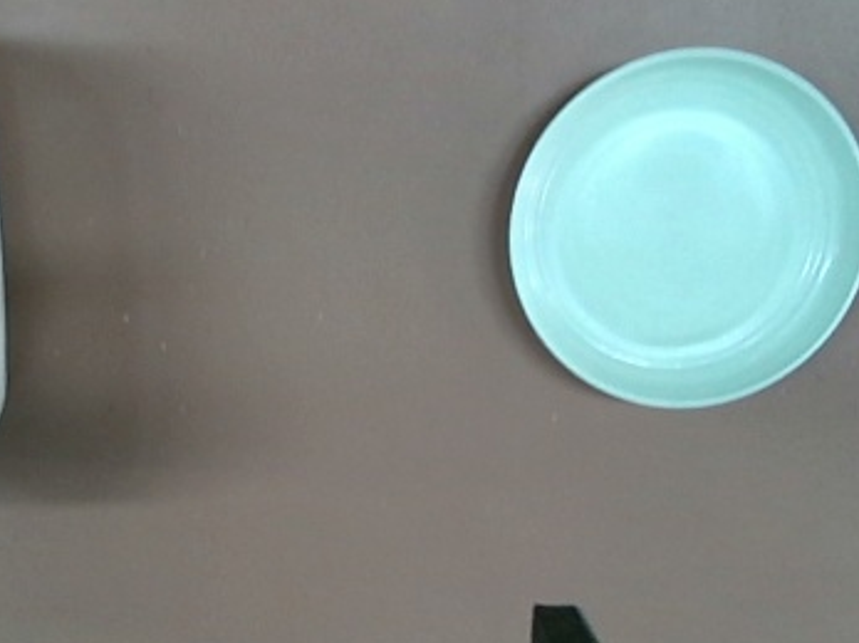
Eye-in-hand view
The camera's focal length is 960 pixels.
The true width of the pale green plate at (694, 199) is 20 centimeters.
